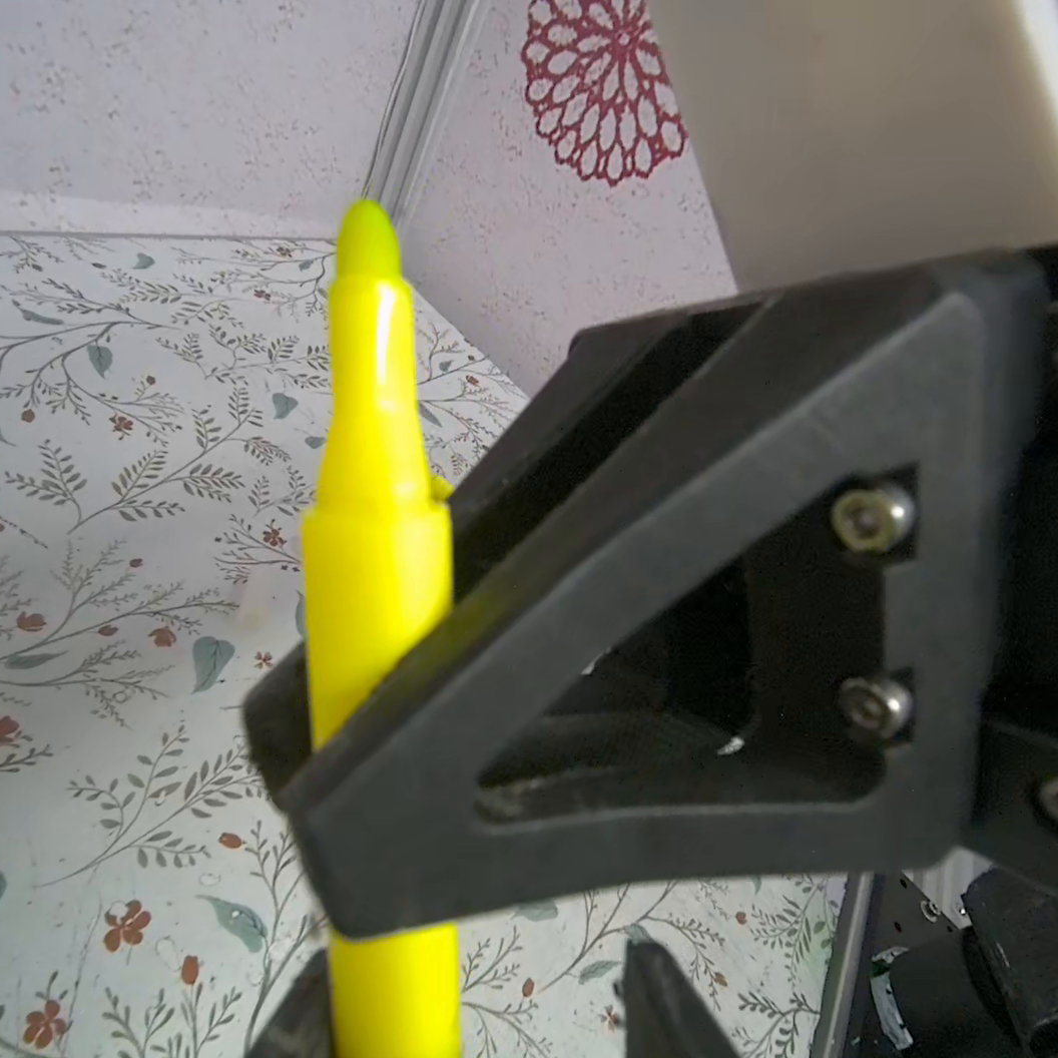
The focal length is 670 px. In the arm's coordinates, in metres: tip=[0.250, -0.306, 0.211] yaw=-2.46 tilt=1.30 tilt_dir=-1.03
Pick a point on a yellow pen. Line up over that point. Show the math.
Yellow pen: pixel (376, 536)
Spot straight below the gripper: (491, 983)
Offset right in the picture: about -0.037 m
Offset up in the picture: about 0.016 m
Picture right, in the arm's axes = (cos(yaw), sin(yaw)) = (cos(-2.46), sin(-2.46)) = (-0.777, -0.630)
Picture up, in the arm's axes = (-sin(yaw), cos(yaw)) = (0.630, -0.777)
Move = offset right * picture right + offset up * picture up = -0.037 * (-0.777, -0.630) + 0.016 * (0.630, -0.777) = (0.039, 0.011) m
New position = tip + move = (0.250, -0.306) + (0.039, 0.011) = (0.289, -0.295) m
Distance to move = sqrt(0.039^2 + 0.011^2) = 0.041 m
Already lined up (within 0.02 m)? 0.041 >= 0.02, so no
